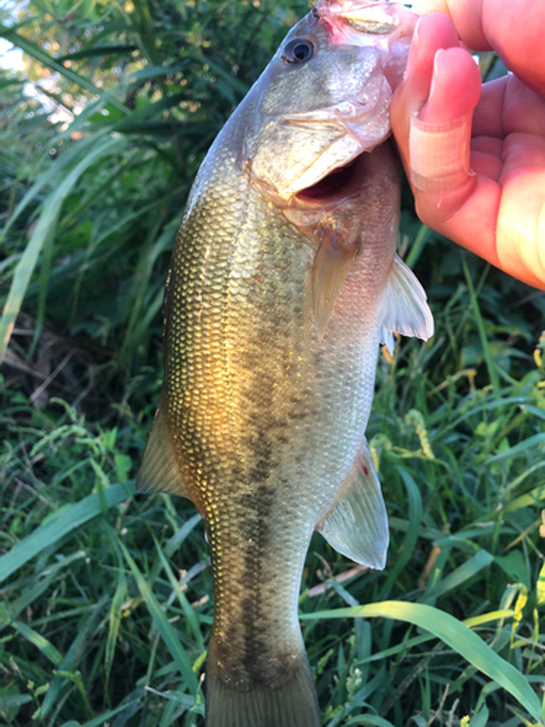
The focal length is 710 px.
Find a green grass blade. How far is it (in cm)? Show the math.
Pixel: (163, 625)
Opposite edges: (121, 543), (196, 689)
Apparent size = √((196 − 121)² + (689 − 543)²) = 164 px
True size ≈ 9.0 cm
Distance = focal length × true size ÷ apparent size = 710 × 9.0 ÷ 164 = 39.0 cm
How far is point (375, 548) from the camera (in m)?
0.379
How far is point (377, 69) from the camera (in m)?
0.349
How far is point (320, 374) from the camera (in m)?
0.361
